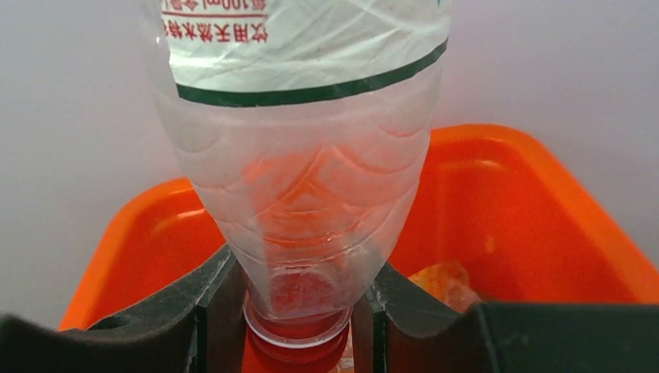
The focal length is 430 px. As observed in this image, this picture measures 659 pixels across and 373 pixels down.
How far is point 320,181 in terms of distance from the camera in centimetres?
7.3

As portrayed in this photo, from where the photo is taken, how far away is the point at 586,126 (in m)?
0.341

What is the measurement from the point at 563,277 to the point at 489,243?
0.292ft

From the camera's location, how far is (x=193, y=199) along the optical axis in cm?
31.4

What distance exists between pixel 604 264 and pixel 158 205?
0.910 ft

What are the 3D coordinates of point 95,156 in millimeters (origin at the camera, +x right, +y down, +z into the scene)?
(-182, -23, 327)

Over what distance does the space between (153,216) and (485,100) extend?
0.259 meters

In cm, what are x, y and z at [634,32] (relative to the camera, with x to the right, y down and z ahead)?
(21.3, -10.8, 30.1)

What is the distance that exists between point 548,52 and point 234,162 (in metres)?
0.307

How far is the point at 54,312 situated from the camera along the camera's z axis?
0.414 meters

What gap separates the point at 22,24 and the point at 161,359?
0.998ft

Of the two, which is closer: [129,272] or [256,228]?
[256,228]

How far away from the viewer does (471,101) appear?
12.69 inches

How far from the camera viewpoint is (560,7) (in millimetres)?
291

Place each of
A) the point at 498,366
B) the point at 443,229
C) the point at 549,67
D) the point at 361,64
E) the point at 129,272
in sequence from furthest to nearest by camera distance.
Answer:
the point at 443,229, the point at 549,67, the point at 129,272, the point at 361,64, the point at 498,366

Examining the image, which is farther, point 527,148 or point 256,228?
point 527,148

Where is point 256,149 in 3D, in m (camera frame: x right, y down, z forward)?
(-0.012, -0.006, 0.067)

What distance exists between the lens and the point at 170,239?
0.316 m

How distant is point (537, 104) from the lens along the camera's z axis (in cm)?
32.7

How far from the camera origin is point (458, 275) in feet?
0.980

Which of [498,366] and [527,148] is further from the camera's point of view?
[527,148]

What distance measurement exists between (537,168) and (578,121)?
103mm

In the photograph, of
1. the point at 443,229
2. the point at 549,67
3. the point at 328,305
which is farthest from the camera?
the point at 443,229
